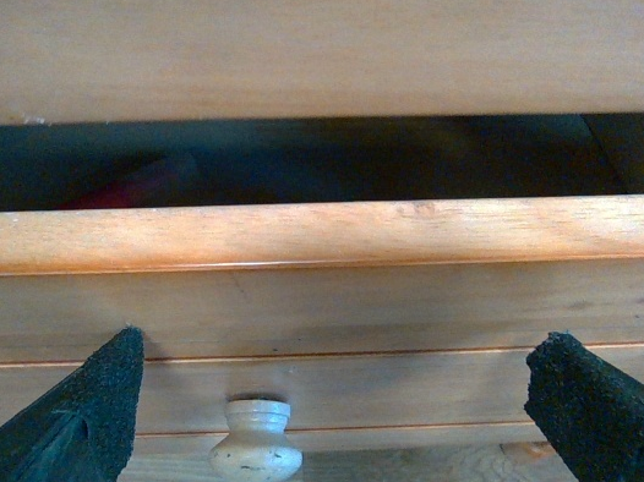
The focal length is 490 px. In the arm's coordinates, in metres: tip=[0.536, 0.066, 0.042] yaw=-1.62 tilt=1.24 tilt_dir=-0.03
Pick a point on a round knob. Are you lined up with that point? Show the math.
Round knob: pixel (257, 442)
Spot straight below the gripper: (332, 343)
Error right in the picture: about -0.019 m
Error up in the picture: about -0.008 m
Picture right, in the arm's axes = (cos(yaw), sin(yaw)) = (cos(-1.62), sin(-1.62)) = (-0.049, -0.999)
Picture up, in the arm's axes = (-sin(yaw), cos(yaw)) = (0.999, -0.049)
Move = error right * picture right + error up * picture up = -0.019 * (-0.049, -0.999) + (-0.008) * (0.999, -0.049) = (-0.007, 0.019) m
New position = tip + move = (0.536, 0.066) + (-0.007, 0.019) = (0.529, 0.085) m
Distance to move = sqrt((-0.007)^2 + 0.019^2) = 0.02025 m
Lined up (within 0.02 m)? 0.02025 >= 0.02, so no
